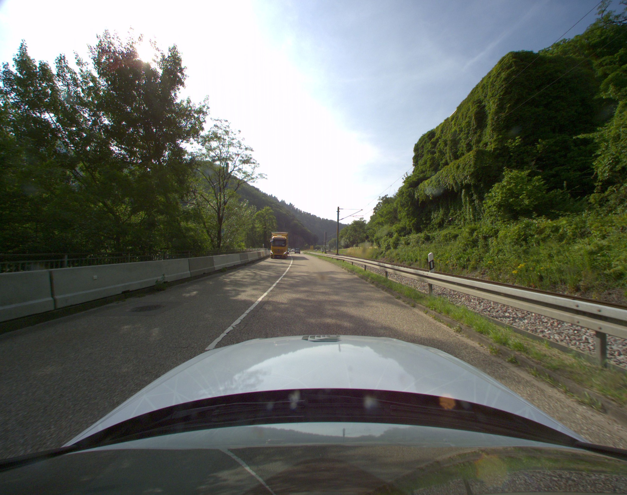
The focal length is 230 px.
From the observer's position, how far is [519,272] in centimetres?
1015

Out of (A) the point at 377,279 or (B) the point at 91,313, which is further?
(A) the point at 377,279

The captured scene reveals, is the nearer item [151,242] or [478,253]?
[151,242]

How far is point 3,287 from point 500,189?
2021 centimetres

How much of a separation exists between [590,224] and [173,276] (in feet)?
54.9

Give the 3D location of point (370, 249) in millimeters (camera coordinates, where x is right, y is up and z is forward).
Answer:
(9660, -550, 42664)

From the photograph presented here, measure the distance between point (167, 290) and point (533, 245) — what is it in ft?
50.9

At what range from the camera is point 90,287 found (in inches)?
247

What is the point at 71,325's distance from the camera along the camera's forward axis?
4.86 metres

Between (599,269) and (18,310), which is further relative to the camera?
(599,269)

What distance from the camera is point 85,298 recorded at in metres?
6.11

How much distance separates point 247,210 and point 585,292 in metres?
23.9

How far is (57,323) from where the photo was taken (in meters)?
4.97

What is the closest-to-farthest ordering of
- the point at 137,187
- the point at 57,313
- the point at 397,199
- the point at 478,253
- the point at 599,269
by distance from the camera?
the point at 57,313
the point at 599,269
the point at 137,187
the point at 478,253
the point at 397,199

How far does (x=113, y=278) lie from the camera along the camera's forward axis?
7.05 metres

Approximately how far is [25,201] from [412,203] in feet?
105

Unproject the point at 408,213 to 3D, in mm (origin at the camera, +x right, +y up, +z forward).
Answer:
(13058, 4661, 33914)

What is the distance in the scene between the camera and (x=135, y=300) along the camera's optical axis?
7265mm

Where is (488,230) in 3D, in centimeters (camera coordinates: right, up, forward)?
(1002, 88, 1379)

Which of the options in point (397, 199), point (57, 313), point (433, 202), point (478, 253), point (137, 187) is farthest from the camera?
point (397, 199)

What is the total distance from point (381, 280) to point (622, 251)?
24.6ft

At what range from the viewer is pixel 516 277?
10.3 meters

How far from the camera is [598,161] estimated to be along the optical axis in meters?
9.64
